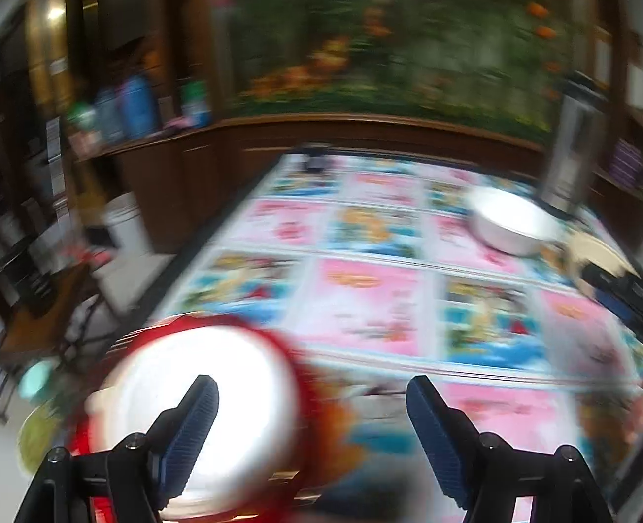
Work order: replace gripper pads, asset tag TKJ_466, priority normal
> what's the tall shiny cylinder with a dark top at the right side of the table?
looks like a metal flask or thermos
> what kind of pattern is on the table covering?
grid of colorful picture panels
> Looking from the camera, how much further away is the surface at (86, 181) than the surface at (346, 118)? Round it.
approximately 0.32m
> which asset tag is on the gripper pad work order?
TKJ_466
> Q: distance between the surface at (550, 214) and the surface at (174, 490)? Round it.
approximately 0.68m
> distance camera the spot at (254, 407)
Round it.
approximately 0.17m
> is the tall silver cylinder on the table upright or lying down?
It's standing upright.
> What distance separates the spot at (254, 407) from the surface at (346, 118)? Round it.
approximately 1.26m
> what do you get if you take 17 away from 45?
45 minus 17 is 28.
